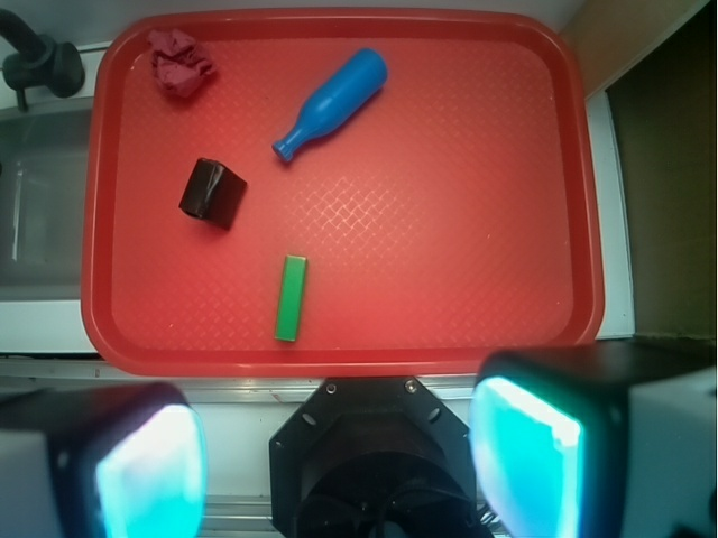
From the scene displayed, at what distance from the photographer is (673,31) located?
214mm

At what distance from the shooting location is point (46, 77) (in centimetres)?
28.6

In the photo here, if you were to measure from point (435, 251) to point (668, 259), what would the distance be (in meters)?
0.186

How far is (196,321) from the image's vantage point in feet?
0.955

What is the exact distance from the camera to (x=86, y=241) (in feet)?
0.928

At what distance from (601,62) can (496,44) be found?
0.090 metres

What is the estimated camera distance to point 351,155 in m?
0.305

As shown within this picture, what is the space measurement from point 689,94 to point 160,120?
0.411 m

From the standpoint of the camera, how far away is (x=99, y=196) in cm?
28.9

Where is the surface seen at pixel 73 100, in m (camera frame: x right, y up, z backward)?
(-0.239, 0.156, -0.309)

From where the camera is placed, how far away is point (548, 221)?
11.92 inches

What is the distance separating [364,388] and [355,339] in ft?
0.128

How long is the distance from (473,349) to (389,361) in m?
0.070

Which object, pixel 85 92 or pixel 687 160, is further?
pixel 85 92

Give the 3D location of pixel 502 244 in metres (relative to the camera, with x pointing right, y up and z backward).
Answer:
(0.132, 0.024, -0.300)

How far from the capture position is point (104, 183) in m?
0.293

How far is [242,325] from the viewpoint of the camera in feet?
0.955

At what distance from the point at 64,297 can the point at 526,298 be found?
38.0 cm

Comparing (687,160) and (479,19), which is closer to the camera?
(687,160)

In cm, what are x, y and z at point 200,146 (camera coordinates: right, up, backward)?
(-11.7, 10.7, -30.4)

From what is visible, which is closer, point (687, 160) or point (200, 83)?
point (687, 160)
